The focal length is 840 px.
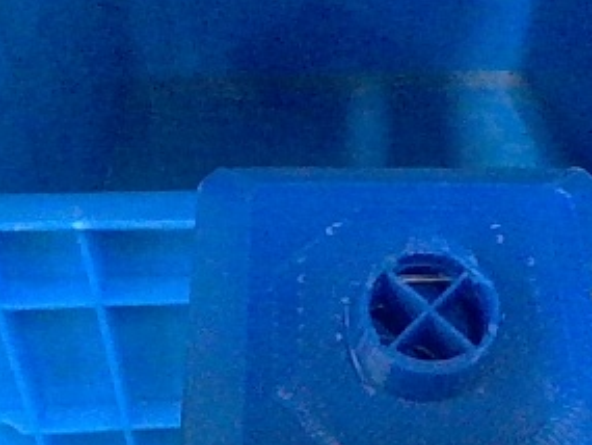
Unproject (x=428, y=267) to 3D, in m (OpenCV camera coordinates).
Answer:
(0.011, 0.004, 0.071)

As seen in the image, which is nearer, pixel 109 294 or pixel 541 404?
pixel 541 404

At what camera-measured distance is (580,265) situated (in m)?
0.074

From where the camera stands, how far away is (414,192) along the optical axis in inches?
2.97

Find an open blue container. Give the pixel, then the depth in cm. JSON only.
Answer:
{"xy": [23, 256], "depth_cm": 20.5}

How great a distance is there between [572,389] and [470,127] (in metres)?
0.515

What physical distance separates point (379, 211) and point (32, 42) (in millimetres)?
321

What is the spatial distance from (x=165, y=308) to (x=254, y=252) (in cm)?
14.7

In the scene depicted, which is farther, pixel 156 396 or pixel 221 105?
pixel 221 105

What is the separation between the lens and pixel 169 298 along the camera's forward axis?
0.692ft

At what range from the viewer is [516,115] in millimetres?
579

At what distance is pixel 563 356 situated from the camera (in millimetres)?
69

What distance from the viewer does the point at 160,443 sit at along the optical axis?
249mm

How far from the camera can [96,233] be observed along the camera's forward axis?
0.201 meters

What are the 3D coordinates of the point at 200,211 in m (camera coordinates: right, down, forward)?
(-0.009, -0.001, 0.078)

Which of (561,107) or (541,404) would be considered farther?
(561,107)

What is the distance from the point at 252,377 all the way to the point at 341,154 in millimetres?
483

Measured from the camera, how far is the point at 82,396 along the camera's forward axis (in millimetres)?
236
